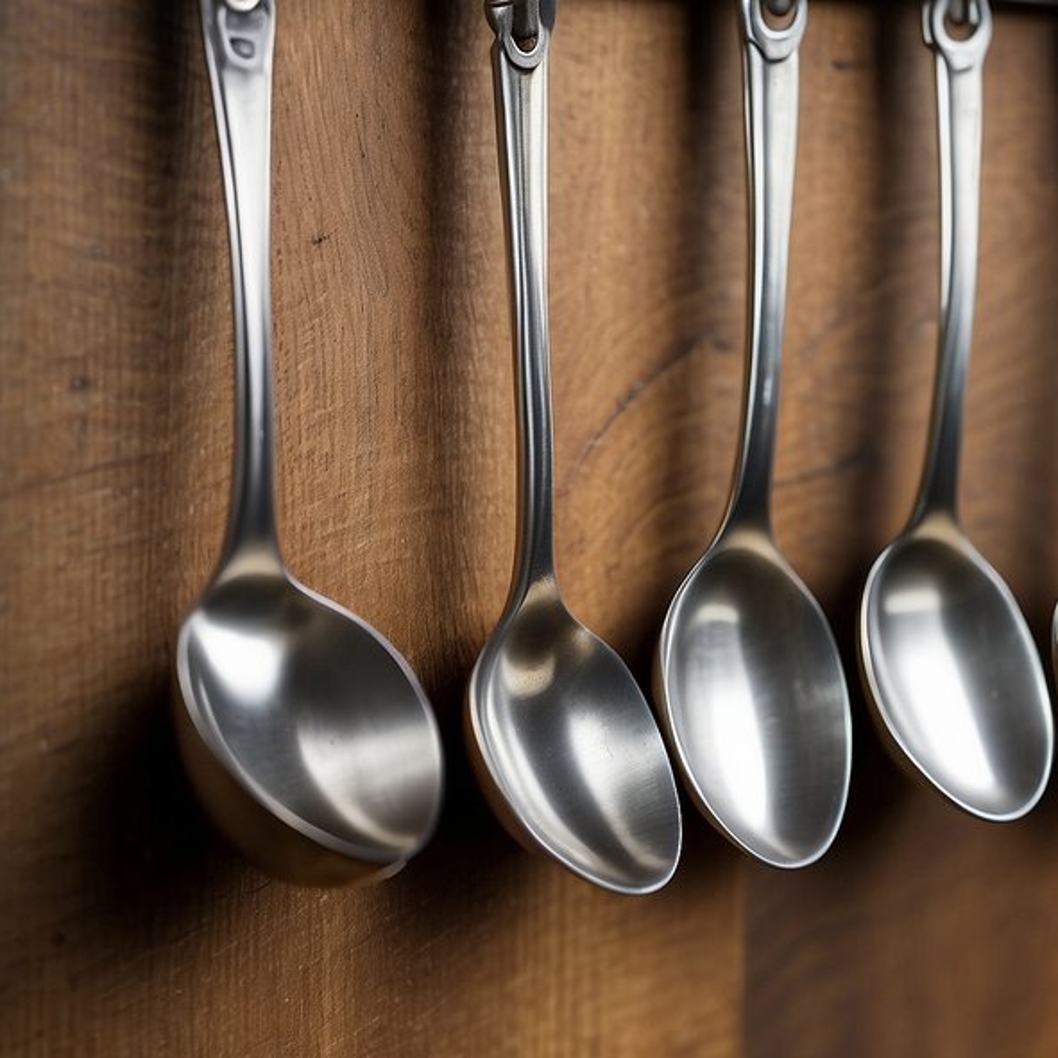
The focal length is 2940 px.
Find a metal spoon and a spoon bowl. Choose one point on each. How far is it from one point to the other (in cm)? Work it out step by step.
Metal spoon: pixel (253, 629), depth ≈ 51.0 cm
Spoon bowl: pixel (758, 704), depth ≈ 55.6 cm
Gap across the image ≈ 8.8 cm
Depth gap = 55.6 - 51.0 = 4.6 cm
Total distance = √(gap across the image² + depth gap²) = √(8.8² + 4.6²) = 9.9 cm
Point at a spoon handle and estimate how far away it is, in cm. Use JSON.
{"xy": [523, 183], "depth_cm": 51.7}
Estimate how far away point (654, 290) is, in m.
0.564
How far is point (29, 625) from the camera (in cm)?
50.8
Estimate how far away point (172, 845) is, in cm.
52.4
